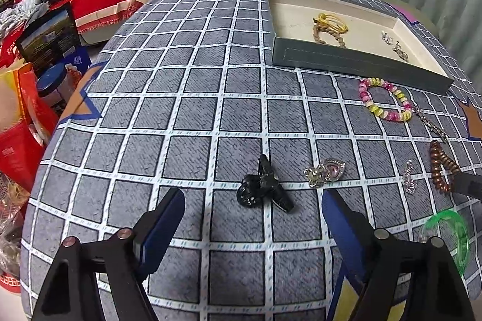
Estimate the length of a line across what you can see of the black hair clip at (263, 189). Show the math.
Real size ≈ 3.0 cm
Edge pixels: (239, 203), (278, 181)
Size in pixels = √((278 - 239)² + (203 - 181)²) = 45 px
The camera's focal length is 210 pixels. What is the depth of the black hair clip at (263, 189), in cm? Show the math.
Depth = focal length · real size / size in pixels = 210 · 3.0 / 45 = 14.0 cm
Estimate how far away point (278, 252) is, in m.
0.119
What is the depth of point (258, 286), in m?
0.106
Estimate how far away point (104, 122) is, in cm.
16.7
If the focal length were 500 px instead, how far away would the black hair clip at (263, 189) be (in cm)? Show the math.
Depth = focal length · real size / size in pixels = 500 · 3.0 / 45 = 33.3 cm
